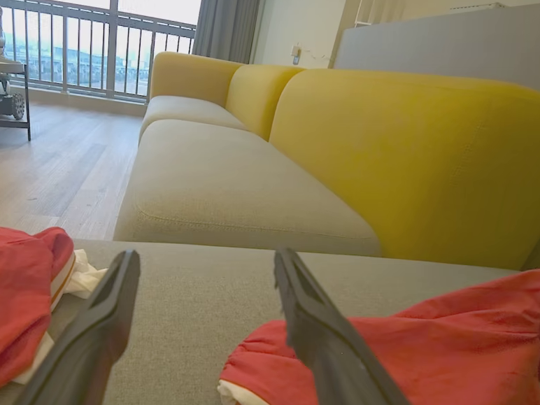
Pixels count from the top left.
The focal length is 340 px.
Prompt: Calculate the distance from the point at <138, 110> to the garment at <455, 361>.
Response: 3207 millimeters

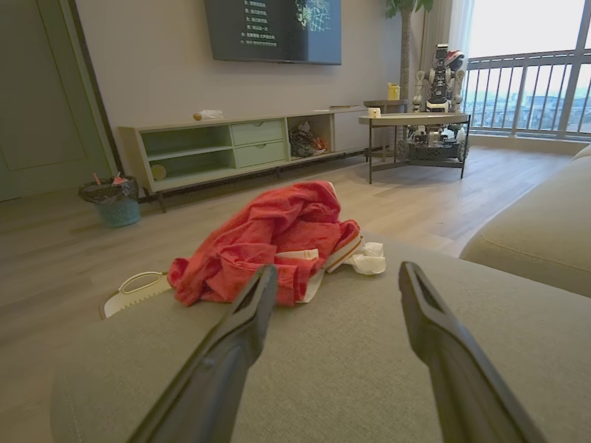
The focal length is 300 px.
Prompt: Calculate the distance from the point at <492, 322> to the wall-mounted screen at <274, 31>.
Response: 2453 millimeters

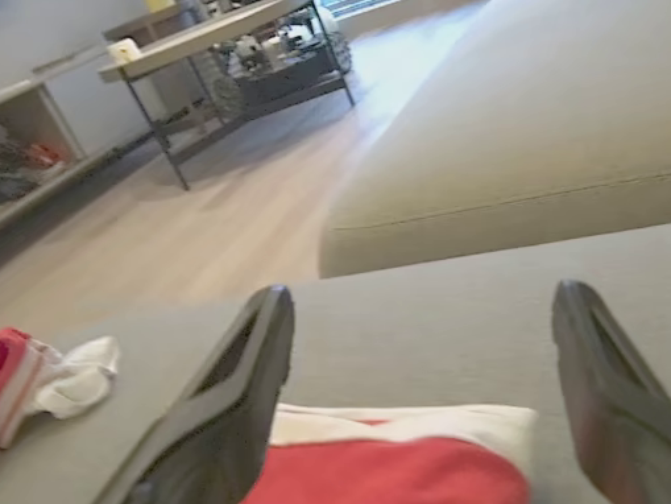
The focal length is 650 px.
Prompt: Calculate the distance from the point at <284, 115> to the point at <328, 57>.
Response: 312 millimeters

